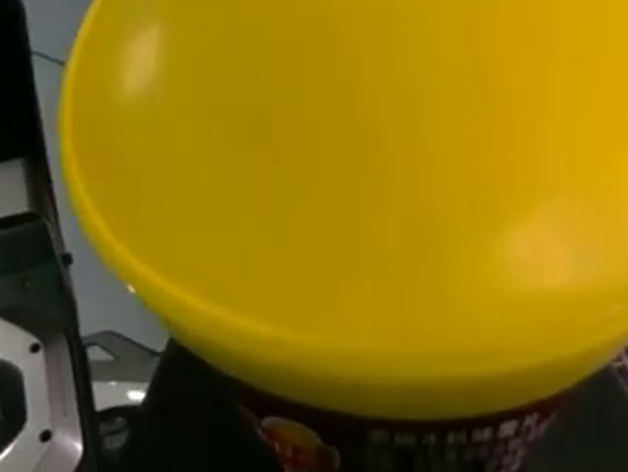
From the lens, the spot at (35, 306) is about 42.8 centimetres away.
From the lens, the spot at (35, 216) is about 44.3 centimetres away.
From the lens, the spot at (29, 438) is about 39.0 centimetres away.
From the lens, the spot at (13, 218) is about 43.9 centimetres away.
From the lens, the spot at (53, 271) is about 44.6 centimetres away.
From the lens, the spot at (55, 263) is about 44.9 centimetres away.
